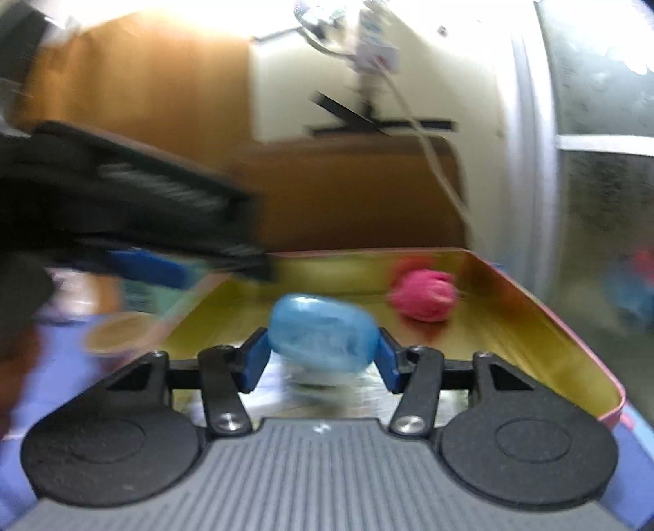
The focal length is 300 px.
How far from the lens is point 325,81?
0.34 metres

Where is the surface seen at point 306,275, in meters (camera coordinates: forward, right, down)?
(0.352, -0.021, 0.009)

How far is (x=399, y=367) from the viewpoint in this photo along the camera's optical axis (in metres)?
0.10

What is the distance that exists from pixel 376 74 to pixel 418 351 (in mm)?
337

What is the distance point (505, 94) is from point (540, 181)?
0.448 feet

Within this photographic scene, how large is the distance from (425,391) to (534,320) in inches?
8.84

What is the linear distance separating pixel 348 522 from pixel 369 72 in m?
0.39

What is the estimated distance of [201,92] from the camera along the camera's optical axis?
332 millimetres

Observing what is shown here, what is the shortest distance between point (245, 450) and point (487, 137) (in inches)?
17.83

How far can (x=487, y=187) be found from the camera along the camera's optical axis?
385 millimetres

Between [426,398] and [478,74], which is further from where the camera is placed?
[478,74]

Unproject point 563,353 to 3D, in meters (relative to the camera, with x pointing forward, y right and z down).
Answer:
(0.179, 0.190, 0.068)

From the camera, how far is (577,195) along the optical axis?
0.30 metres

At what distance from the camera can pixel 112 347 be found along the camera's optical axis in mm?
205

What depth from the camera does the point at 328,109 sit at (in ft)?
1.11

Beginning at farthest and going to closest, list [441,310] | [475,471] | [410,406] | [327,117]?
[327,117]
[441,310]
[410,406]
[475,471]

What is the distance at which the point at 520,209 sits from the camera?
1.274ft

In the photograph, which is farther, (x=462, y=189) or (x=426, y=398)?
(x=462, y=189)

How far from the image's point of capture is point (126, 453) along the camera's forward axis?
0.04 metres

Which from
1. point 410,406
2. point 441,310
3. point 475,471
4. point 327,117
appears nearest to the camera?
point 475,471

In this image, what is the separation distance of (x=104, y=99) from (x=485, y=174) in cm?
58.2

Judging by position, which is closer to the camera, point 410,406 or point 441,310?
point 410,406

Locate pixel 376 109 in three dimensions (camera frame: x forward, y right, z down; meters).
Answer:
(0.347, 0.066, -0.201)
